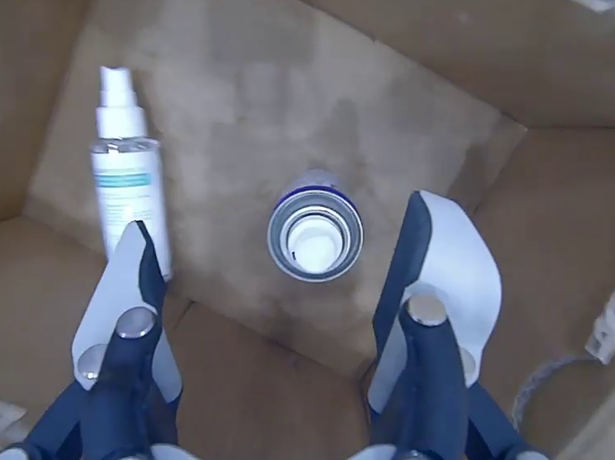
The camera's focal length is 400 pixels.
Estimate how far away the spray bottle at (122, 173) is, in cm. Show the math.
True size: about 4.0 cm
Edge pixels: (94, 177), (161, 170)
Apparent size = sqrt((161 - 94)^2 + (177 - 170)^2) = 67 px
Depth = focal length * true size / apparent size = 400 * 4.0 / 67 = 23.9 cm
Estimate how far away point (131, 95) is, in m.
0.249
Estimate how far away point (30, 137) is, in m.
0.251
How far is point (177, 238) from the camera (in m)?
0.282
